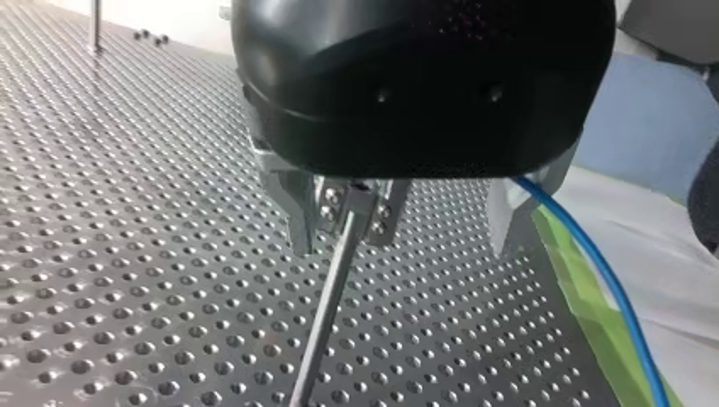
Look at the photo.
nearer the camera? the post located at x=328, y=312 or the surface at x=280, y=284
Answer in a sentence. That would be the post located at x=328, y=312.
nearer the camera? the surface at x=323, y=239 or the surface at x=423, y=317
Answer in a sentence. That would be the surface at x=423, y=317.
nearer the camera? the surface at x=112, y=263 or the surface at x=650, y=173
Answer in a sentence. That would be the surface at x=112, y=263.
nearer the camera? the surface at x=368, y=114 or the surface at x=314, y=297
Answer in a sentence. That would be the surface at x=368, y=114.
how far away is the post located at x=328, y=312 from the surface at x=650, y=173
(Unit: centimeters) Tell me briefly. approx 86.9cm
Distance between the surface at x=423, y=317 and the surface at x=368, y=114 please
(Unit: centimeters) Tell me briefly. Estimated: 27.5cm.
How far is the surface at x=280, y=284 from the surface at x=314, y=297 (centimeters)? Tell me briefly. Best guess: 2.4cm.
